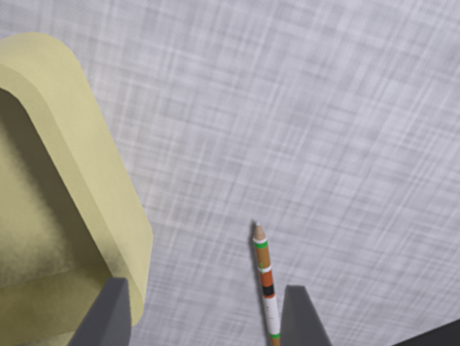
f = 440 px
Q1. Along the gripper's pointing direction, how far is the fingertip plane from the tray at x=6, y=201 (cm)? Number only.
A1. 11.3

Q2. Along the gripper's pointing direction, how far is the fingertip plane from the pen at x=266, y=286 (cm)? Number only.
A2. 11.9

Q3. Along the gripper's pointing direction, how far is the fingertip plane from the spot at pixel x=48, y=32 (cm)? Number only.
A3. 11.7

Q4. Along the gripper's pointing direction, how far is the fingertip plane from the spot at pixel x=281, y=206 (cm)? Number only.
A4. 12.6

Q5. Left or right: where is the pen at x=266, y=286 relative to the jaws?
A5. right

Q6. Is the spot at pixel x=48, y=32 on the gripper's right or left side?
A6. left

